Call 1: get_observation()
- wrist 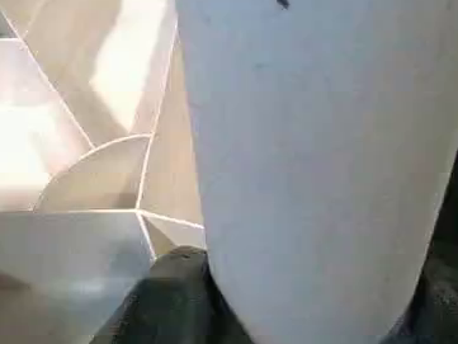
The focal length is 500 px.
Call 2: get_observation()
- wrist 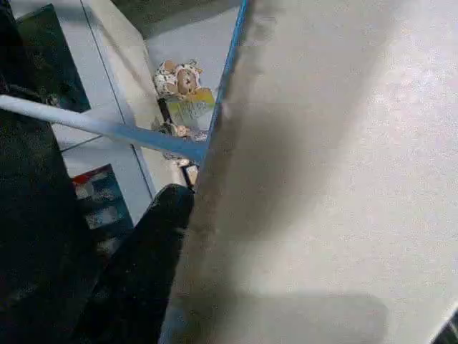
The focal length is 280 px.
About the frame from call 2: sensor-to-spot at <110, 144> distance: 58.1 cm
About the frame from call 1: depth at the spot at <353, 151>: 6.0 cm
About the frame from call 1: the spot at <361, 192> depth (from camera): 6.4 cm
